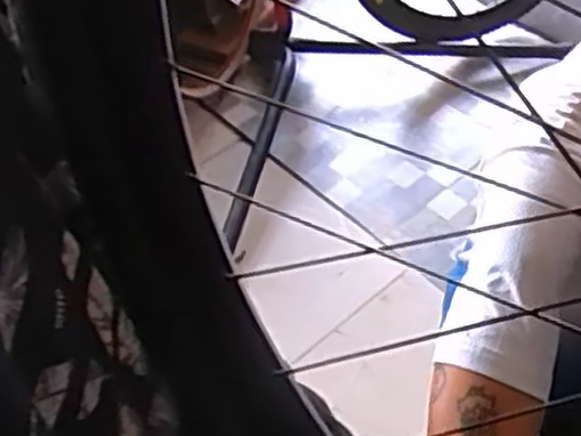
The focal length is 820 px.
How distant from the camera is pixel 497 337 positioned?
2.079ft

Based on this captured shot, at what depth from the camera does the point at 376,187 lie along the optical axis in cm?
182.9

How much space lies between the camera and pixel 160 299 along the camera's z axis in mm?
455

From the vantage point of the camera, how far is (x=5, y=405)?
12.32 inches

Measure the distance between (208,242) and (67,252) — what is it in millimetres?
79

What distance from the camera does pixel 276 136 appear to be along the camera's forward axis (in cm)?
197.4

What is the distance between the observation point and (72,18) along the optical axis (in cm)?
39.4

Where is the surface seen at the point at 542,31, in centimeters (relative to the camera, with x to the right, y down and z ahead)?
(63.3, -47.1, 196.3)

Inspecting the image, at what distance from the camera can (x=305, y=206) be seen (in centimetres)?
187.6

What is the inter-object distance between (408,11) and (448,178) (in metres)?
0.432

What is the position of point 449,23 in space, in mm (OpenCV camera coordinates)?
(385, -473, 1938)

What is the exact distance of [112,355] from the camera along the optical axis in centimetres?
39.9

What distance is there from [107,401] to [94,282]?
0.051 m

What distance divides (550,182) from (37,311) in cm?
45.4

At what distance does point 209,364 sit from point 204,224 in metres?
0.077

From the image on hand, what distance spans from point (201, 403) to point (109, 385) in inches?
3.35

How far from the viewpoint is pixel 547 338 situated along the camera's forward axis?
2.097 ft

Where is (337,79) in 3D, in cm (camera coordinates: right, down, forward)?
(13.0, -36.0, 213.9)
